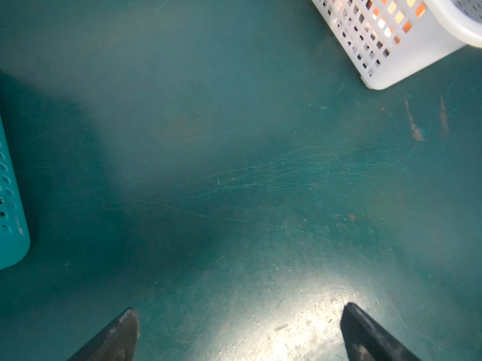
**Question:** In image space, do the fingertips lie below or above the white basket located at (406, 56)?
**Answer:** below

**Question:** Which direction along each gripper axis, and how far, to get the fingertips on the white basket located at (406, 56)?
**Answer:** 0.153m right, 0.108m up, 0.150m forward

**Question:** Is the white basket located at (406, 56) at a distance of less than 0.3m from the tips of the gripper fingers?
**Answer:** yes

